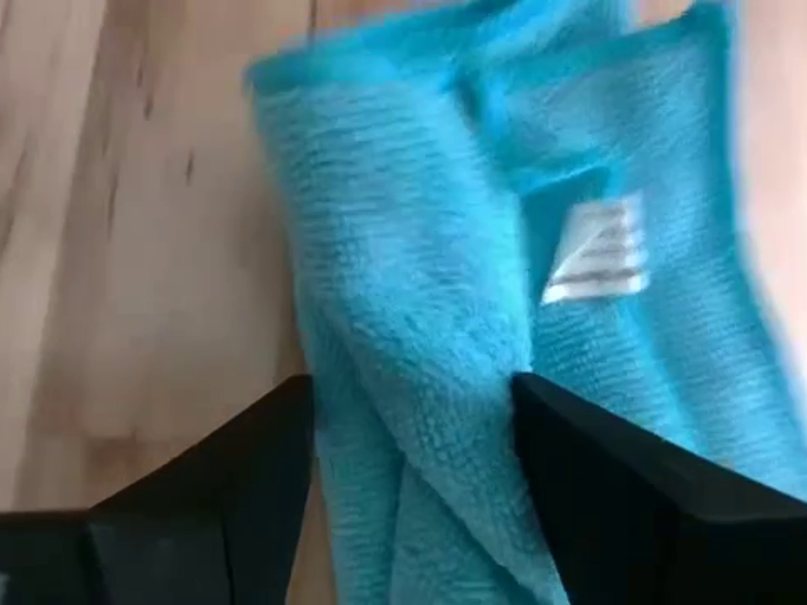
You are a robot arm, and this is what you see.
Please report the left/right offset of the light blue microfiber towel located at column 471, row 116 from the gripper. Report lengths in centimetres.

right: 1.3

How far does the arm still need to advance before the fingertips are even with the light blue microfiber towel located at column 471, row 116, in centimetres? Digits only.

3.4

